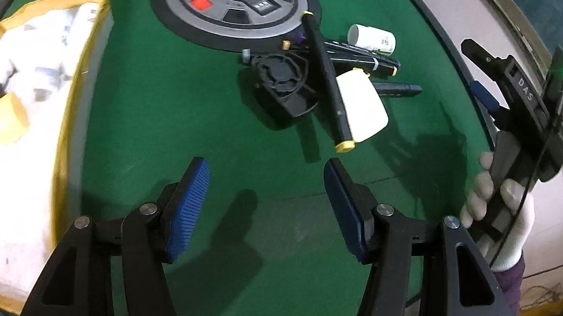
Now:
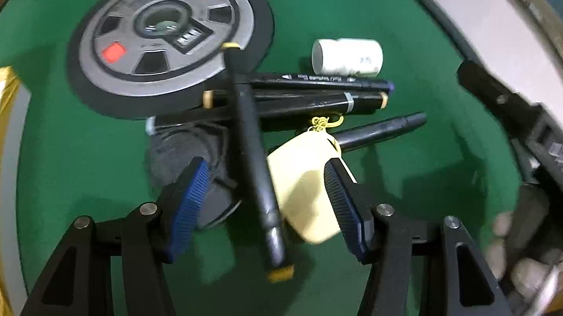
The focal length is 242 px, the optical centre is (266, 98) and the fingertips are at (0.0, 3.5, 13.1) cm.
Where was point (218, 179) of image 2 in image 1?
[302, 89]
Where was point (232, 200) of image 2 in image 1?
[311, 104]
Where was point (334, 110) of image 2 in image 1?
[366, 67]
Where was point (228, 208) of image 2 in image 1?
[307, 107]
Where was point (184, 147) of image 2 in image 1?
[279, 66]
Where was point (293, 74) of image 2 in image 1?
[339, 42]
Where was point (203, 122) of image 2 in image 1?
[290, 55]
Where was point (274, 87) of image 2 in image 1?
[329, 47]
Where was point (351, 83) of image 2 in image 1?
[374, 55]
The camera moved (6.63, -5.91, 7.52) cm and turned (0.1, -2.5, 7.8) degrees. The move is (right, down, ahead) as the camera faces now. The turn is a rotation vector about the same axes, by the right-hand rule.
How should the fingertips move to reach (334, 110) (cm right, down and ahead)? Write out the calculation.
In image 1: (366, 67)
Lens distortion: too large to triangulate
Estimated depth ≈ 16.8 cm
Right of the camera ≈ 4.9 cm
Down from the camera ≈ 0.8 cm
From the fingertips = (right, down, depth) - fingertips = (4.9, 0.8, 16.8) - (0.0, 3.5, 13.1) = (4.9, -2.7, 3.7) cm
Between the fingers? no
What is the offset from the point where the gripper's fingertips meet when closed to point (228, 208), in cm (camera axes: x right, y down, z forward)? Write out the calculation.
In image 1: (307, 107)
Lens distortion: too large to triangulate
Estimated depth ≈ 12.1 cm
Right of the camera ≈ -2.0 cm
Down from the camera ≈ 6.0 cm
From the fingertips = (right, down, depth) - fingertips = (-2.0, 6.0, 12.1) - (0.0, 3.5, 13.1) = (-2.0, 2.5, -1.0) cm
Between the fingers? no
